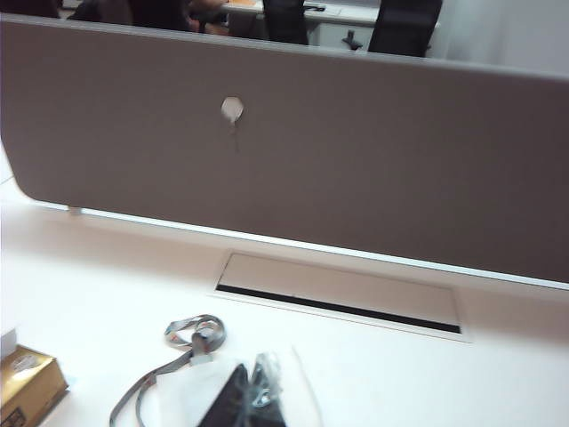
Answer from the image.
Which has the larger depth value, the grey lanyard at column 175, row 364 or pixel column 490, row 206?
pixel column 490, row 206
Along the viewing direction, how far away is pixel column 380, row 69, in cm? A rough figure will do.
52
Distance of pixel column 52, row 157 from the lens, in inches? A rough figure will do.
27
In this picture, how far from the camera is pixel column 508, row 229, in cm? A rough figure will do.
63
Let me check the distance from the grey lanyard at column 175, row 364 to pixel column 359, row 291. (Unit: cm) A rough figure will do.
30
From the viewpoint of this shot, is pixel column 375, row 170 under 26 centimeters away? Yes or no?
No
